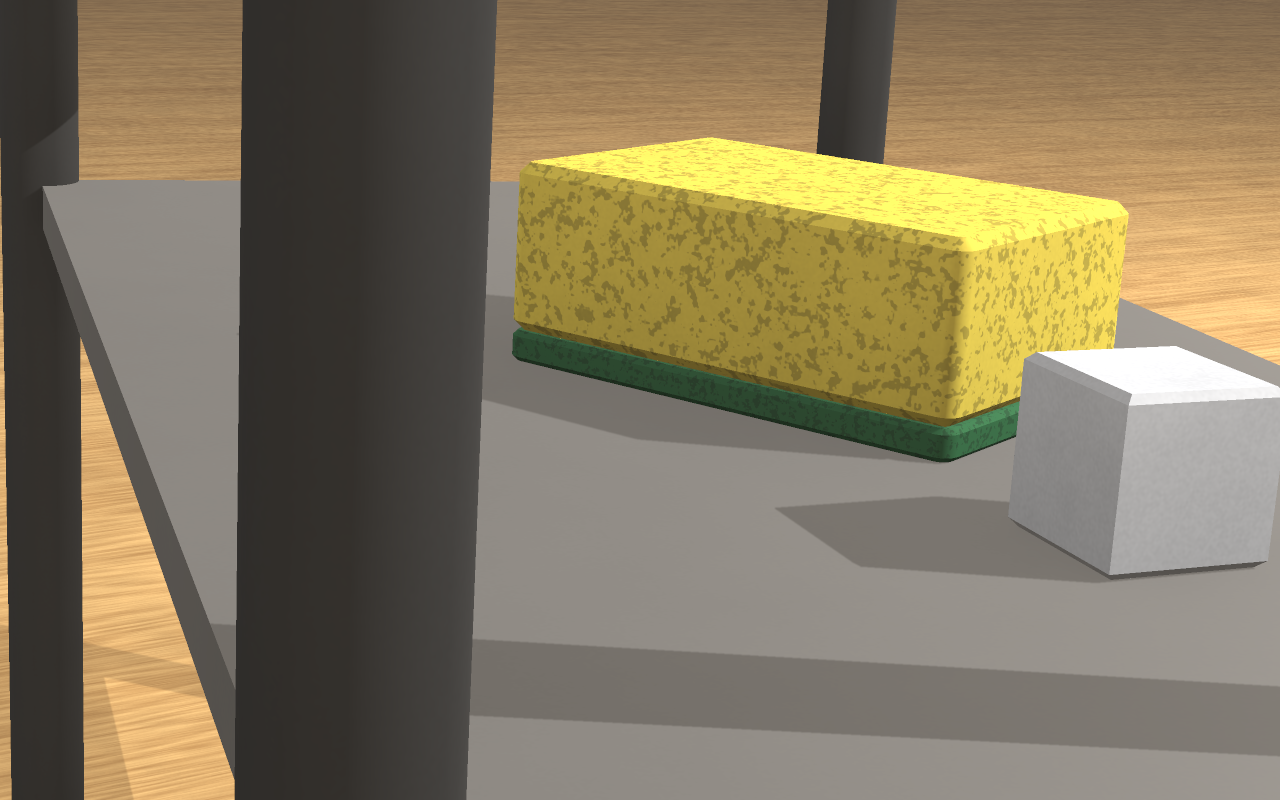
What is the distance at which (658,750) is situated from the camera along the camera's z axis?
254 mm

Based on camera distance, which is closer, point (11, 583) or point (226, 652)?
point (226, 652)

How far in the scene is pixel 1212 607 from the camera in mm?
313

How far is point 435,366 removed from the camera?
178 mm

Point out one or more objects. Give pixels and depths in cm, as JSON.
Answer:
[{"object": "sponge", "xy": [811, 287], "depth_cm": 38.5}]

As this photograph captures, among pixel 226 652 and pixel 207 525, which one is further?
pixel 207 525

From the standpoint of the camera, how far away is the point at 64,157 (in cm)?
58.9

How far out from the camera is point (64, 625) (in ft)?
2.037

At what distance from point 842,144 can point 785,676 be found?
1.304 ft

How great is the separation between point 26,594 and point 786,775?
1.350 feet

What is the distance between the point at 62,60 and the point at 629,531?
31.2cm

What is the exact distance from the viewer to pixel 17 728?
2.061ft

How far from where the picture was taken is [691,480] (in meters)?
0.359

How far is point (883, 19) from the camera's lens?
25.58 inches

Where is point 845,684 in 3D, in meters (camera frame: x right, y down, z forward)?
(0.025, 0.035, 0.277)

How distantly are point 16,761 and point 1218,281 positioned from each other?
119.7cm

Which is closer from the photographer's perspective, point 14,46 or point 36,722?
point 14,46

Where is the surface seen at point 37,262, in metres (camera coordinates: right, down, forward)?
(-0.160, -0.037, 0.592)
